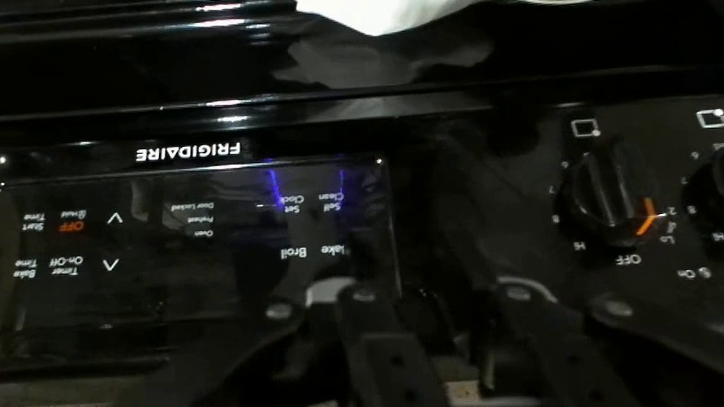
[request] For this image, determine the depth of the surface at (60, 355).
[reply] Approximately 295 millimetres
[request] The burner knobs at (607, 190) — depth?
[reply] Approximately 322 millimetres
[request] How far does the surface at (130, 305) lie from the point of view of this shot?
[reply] Approximately 309 millimetres
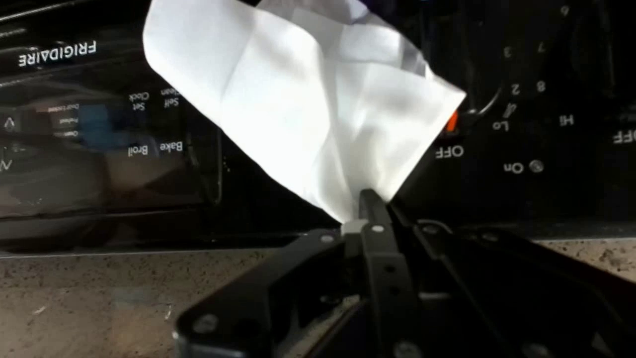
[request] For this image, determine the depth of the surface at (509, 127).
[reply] Approximately 168 millimetres
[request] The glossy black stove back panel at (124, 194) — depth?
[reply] Approximately 219 millimetres
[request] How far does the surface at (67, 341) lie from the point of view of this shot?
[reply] Approximately 323 millimetres
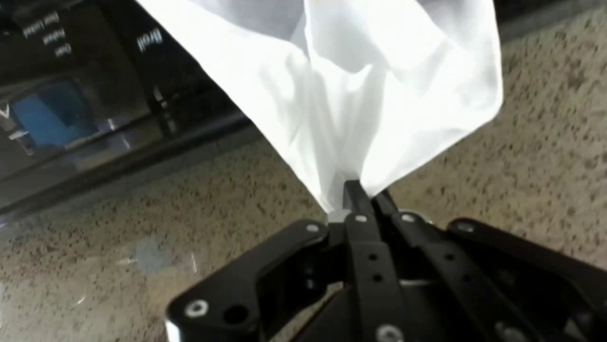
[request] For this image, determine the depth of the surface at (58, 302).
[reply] Approximately 332 millimetres
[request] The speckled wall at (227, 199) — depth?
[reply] Approximately 293 millimetres
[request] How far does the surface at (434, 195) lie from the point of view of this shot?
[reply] Approximately 249 millimetres
